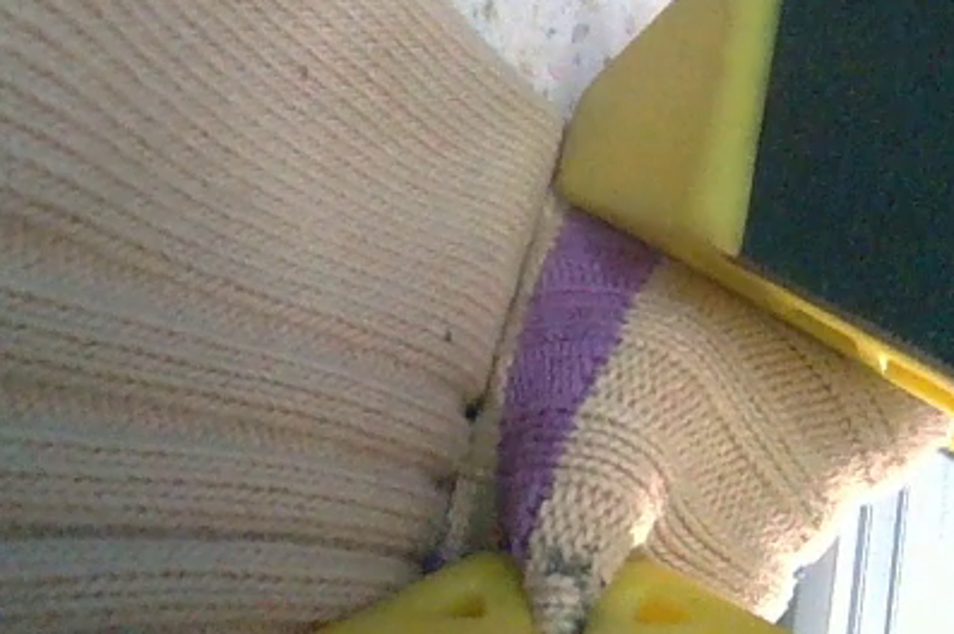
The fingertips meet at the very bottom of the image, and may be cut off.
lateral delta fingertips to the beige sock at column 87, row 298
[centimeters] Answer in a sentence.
Seen from the wrist camera, the beige sock at column 87, row 298 is offset from the fingertips by 4.0 centimeters to the left.
